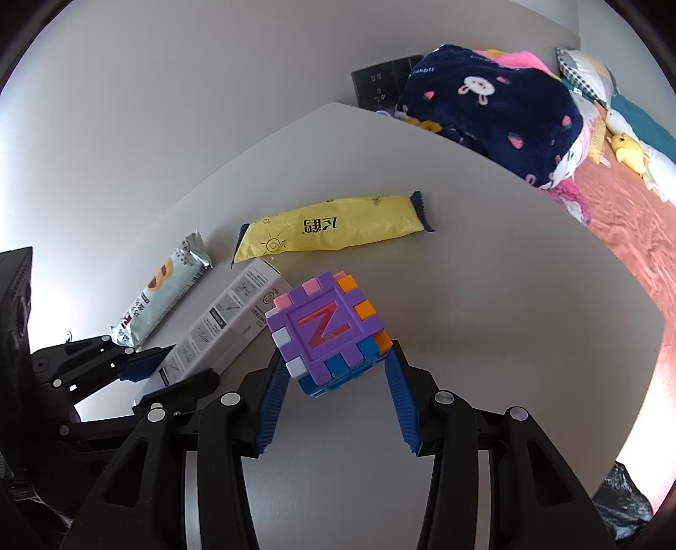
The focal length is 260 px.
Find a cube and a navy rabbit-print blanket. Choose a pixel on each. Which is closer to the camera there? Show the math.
Cube: pixel (329, 335), depth ≈ 9.4 cm
Navy rabbit-print blanket: pixel (519, 117), depth ≈ 21.7 cm
Depths: 9.4 < 21.7
Closer to the camera: cube
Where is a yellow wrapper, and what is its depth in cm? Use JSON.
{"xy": [336, 224], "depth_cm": 17.2}
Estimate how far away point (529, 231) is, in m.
0.152
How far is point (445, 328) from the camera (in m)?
0.139
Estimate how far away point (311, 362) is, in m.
0.090
